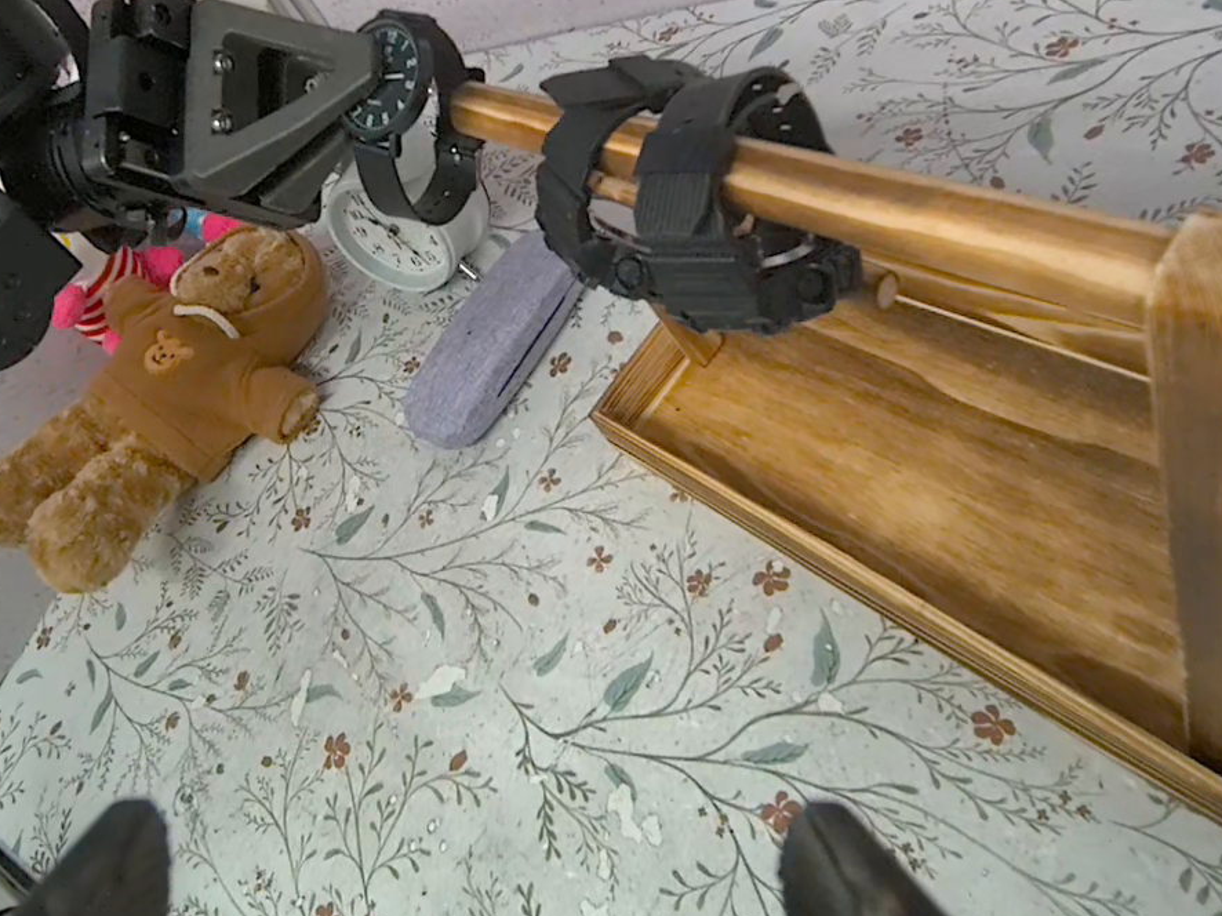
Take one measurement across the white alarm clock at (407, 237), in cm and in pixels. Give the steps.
Actual span ≈ 11.7 cm
Edges: (328, 234), (482, 240)
Span in the image = √((482 - 328)² + (240 - 234)²) = 154 px
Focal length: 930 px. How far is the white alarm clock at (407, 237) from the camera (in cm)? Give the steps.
Depth = focal length · actual span / span in the image = 930 · 11.7 / 154 = 70.7 cm
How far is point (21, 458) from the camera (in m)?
0.663
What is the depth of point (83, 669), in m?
0.666
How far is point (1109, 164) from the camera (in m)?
0.460
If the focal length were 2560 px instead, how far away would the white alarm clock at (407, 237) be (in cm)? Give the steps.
Depth = focal length · actual span / span in the image = 2560 · 11.7 / 154 = 194.5 cm
